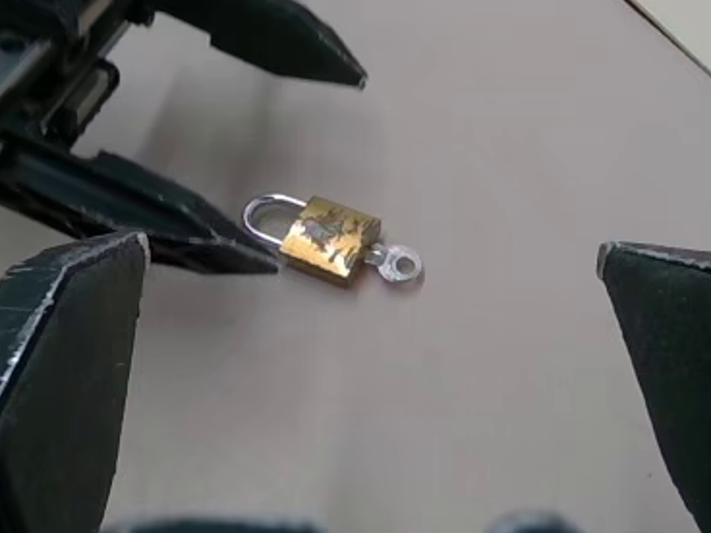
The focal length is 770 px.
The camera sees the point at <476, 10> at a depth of 29.5 cm.
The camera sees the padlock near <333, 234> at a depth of 22.3 cm.
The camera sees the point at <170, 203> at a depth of 17.8 cm.
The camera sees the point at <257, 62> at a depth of 24.3 cm.
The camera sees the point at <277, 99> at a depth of 26.4 cm.
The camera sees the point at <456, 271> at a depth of 22.6 cm.
